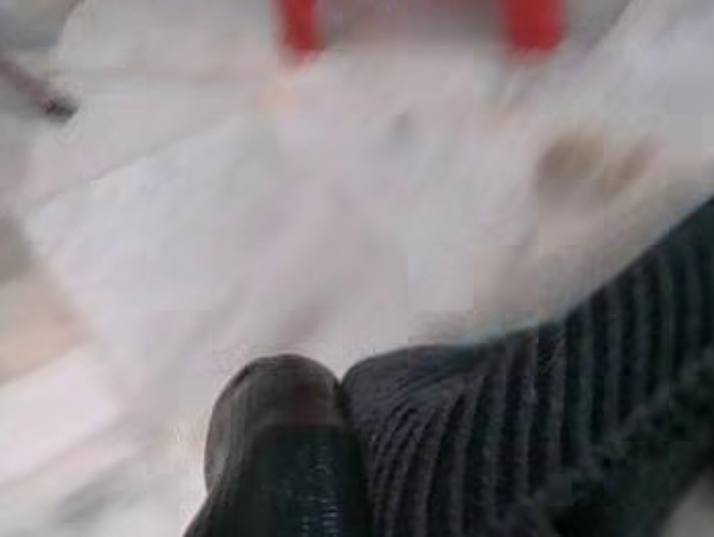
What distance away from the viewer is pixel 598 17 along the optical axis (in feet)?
3.358

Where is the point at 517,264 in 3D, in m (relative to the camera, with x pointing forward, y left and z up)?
(0.863, -0.161, 0.003)

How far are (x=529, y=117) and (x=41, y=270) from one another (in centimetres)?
58.1

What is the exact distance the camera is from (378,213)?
0.906 meters

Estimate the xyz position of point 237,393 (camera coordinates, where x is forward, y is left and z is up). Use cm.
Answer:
(8.3, 1.2, -1.3)

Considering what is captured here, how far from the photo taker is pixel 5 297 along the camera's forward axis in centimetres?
93.6

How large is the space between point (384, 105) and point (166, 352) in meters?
0.374

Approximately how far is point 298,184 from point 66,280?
29.0 centimetres

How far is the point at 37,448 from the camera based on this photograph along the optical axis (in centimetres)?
84.0

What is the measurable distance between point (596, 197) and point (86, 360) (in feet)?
1.866

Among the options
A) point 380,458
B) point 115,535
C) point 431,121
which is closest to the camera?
point 380,458

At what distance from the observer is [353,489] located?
0.063 meters

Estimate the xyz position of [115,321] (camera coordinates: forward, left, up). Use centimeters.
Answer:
(89.5, 26.9, -5.9)

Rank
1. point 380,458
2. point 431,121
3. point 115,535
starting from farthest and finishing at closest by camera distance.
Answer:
point 431,121 → point 115,535 → point 380,458

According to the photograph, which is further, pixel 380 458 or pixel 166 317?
pixel 166 317

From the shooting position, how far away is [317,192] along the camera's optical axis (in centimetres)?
92.6

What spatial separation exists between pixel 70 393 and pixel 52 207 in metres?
0.251

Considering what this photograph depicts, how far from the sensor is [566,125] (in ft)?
3.044

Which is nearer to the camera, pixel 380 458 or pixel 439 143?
pixel 380 458

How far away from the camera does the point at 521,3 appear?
3.107ft

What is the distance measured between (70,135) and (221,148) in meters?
0.215

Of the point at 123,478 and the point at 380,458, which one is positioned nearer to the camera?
the point at 380,458

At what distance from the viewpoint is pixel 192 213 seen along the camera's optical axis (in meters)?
0.942
